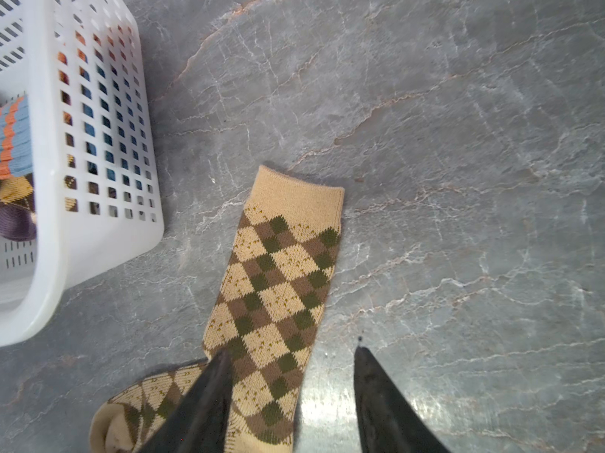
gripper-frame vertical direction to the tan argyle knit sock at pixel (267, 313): Down.
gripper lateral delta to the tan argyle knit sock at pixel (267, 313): Left by 1.8 cm.
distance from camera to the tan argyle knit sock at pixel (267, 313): 18.2 cm.
